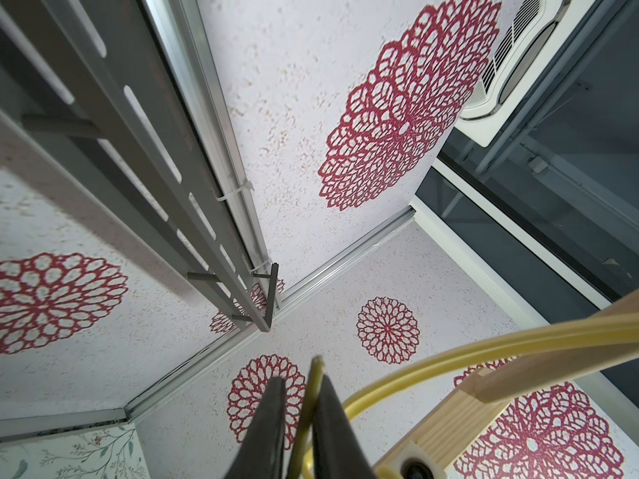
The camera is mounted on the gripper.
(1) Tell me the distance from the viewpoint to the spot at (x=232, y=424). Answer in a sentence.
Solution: The depth of the spot at (x=232, y=424) is 65 cm.
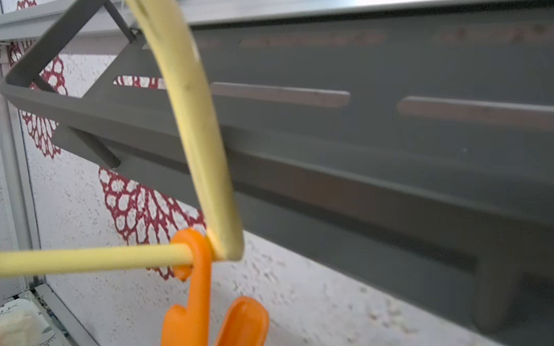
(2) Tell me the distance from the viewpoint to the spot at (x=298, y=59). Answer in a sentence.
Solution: The depth of the spot at (x=298, y=59) is 16 cm.
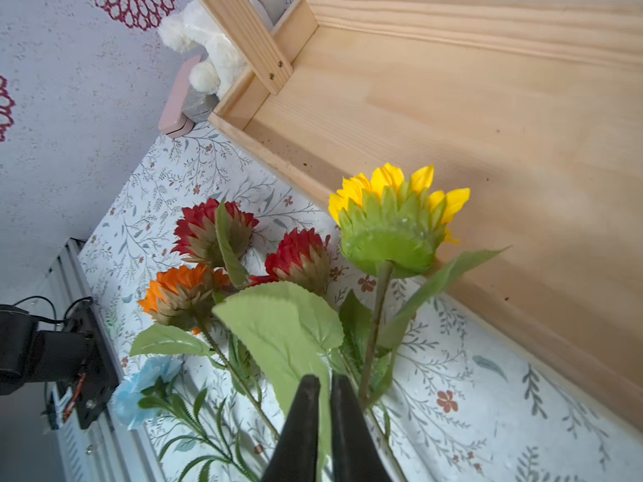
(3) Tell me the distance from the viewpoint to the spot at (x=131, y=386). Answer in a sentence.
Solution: The depth of the spot at (x=131, y=386) is 29 cm.
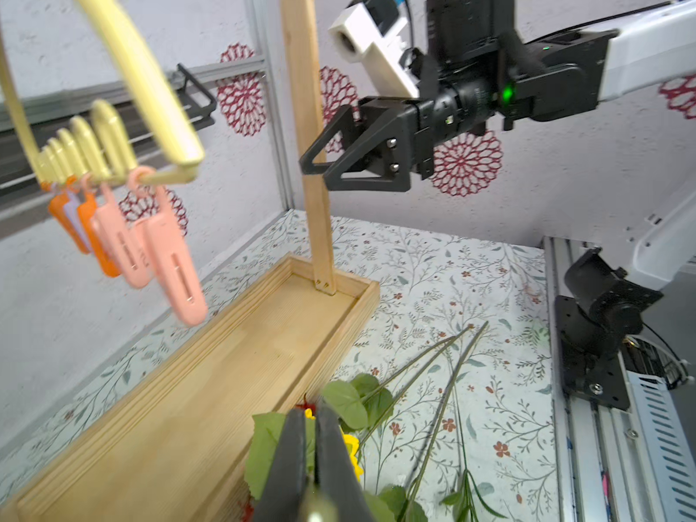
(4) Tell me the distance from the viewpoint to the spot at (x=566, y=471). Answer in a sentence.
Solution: The depth of the spot at (x=566, y=471) is 39 cm.
